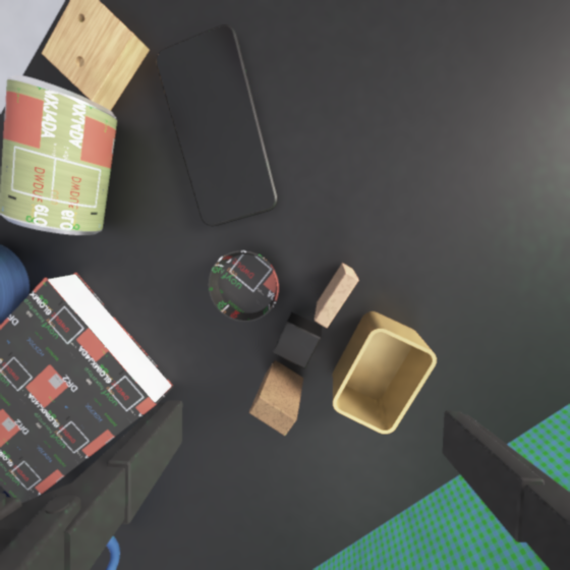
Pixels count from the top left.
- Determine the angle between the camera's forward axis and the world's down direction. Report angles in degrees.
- 14 deg.
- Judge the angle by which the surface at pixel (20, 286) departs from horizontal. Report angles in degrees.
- 72 deg.
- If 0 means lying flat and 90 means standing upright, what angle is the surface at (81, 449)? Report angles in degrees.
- 0 deg.
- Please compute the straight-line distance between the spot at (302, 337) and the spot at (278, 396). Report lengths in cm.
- 5.4 centimeters.
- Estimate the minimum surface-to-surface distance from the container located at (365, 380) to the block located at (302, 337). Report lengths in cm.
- 3.0 centimeters.
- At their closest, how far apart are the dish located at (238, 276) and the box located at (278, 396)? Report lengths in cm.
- 5.0 centimeters.
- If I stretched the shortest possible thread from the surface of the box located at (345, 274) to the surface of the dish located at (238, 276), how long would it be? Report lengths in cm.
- 3.7 centimeters.
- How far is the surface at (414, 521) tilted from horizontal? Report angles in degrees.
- 90 deg.
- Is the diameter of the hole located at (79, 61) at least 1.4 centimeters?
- Nope.
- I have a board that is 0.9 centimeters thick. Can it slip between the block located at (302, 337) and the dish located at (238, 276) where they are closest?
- Yep.
